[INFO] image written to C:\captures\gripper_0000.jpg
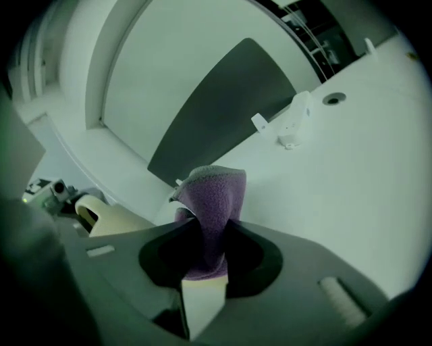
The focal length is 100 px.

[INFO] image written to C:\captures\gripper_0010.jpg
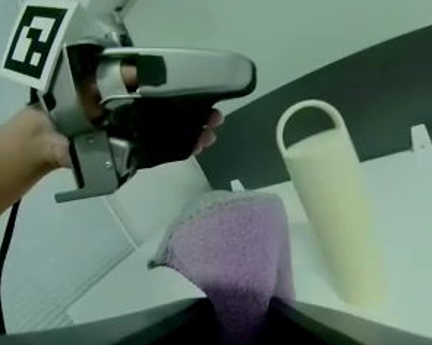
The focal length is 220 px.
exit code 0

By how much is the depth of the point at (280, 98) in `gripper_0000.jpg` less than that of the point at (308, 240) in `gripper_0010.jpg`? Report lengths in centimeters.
10.1 centimeters.

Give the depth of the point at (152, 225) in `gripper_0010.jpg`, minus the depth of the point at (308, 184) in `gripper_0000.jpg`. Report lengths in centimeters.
76.0 centimeters.

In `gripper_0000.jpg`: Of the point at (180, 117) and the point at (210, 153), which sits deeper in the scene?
The point at (210, 153).

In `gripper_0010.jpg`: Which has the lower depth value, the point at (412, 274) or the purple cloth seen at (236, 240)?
The purple cloth seen at (236, 240).

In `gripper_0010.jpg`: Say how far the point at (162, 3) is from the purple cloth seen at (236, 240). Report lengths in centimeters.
Approximately 105.5 centimeters.

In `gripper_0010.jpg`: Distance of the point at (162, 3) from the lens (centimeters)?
Approximately 81.4 centimeters.

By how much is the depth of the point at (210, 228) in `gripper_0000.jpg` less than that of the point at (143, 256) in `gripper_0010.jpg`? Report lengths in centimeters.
59.6 centimeters.

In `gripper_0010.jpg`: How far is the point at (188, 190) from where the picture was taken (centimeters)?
Approximately 105.5 centimeters.

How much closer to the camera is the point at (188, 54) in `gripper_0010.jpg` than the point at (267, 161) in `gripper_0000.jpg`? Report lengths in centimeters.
9.5 centimeters.

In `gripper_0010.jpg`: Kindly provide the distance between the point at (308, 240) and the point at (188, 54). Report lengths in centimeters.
Approximately 33.8 centimeters.

